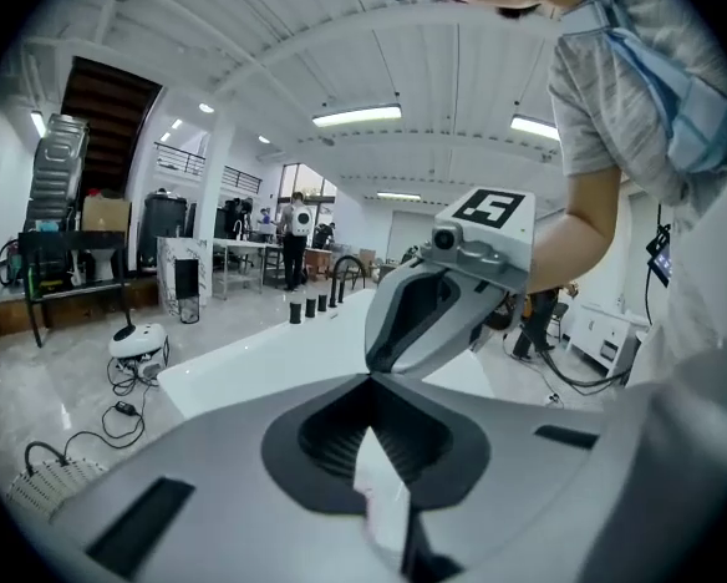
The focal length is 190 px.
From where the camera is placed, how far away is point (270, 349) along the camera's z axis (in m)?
0.55

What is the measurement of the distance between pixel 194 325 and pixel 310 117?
3310mm

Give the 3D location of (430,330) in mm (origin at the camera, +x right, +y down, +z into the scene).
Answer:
(43, 26, 116)

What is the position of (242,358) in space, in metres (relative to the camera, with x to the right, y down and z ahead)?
(-0.337, 0.188, 0.460)

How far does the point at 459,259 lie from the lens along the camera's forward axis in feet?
0.50

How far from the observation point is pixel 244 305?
7.566 feet

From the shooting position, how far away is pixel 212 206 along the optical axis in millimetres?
2007

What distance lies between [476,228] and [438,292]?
0.07m

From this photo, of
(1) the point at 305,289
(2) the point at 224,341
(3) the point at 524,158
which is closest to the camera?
(2) the point at 224,341

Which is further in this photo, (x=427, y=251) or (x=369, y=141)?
(x=369, y=141)

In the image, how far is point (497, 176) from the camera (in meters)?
3.02

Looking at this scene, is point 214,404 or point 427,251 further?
point 214,404

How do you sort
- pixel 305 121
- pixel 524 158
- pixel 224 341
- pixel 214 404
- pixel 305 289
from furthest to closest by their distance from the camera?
1. pixel 305 289
2. pixel 305 121
3. pixel 524 158
4. pixel 224 341
5. pixel 214 404

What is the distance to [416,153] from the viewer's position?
3017 millimetres

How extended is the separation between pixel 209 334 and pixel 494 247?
2052 mm

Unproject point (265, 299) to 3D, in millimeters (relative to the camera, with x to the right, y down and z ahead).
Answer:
(-1495, 132, 2699)

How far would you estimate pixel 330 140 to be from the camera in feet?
8.15

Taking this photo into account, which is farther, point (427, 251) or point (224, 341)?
point (224, 341)

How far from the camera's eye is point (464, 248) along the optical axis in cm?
14.8

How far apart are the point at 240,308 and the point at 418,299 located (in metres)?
2.61

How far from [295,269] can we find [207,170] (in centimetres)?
215.7

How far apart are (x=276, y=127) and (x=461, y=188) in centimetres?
423.2

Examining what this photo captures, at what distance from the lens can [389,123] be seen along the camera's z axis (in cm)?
228.0
